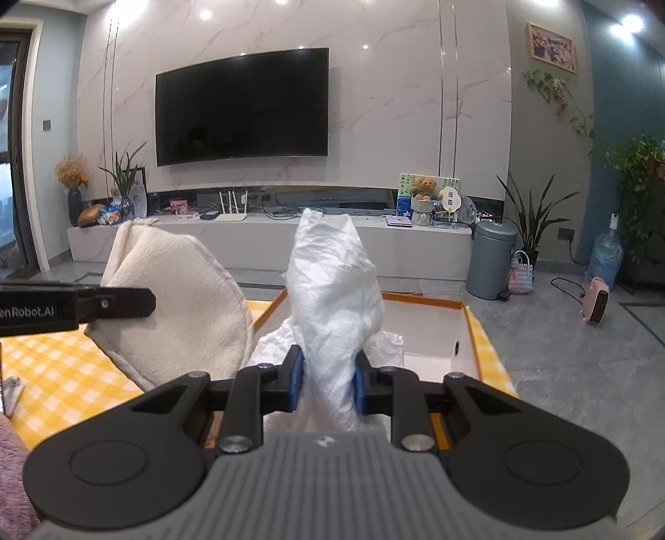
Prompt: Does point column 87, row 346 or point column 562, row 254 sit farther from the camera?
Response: Point column 562, row 254.

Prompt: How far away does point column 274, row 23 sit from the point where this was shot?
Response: About 149 cm.

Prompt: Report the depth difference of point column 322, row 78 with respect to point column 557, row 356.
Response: About 47 cm.

